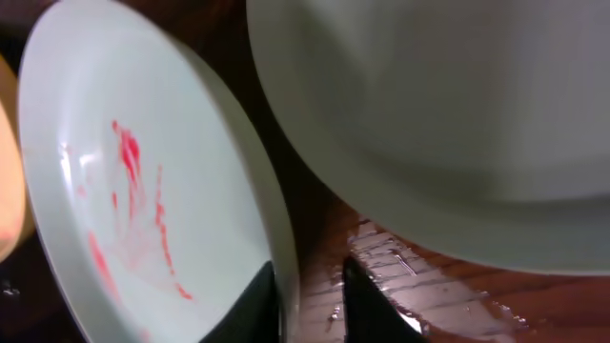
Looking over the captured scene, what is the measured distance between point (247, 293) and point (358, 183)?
0.06 m

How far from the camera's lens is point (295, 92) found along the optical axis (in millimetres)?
121

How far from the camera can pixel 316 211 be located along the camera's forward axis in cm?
13.3

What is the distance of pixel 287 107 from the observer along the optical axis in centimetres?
12.0

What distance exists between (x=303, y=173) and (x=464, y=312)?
0.265 feet

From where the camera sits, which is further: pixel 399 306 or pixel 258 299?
pixel 399 306

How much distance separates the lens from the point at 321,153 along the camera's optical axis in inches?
4.61

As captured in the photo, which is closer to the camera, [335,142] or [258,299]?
[258,299]

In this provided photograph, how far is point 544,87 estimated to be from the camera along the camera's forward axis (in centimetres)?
9.7

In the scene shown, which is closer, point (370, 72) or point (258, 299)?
point (258, 299)

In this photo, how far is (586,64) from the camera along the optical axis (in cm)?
9.3

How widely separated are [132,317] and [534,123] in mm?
207

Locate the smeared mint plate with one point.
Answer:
(143, 191)

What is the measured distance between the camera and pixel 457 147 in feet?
0.35

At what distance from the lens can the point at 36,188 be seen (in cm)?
17.2

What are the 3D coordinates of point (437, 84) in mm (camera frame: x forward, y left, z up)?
(109, -48, 31)

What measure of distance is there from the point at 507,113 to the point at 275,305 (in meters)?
0.10

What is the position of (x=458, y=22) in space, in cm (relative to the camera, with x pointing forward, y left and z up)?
(10.5, -5.4, 5.1)
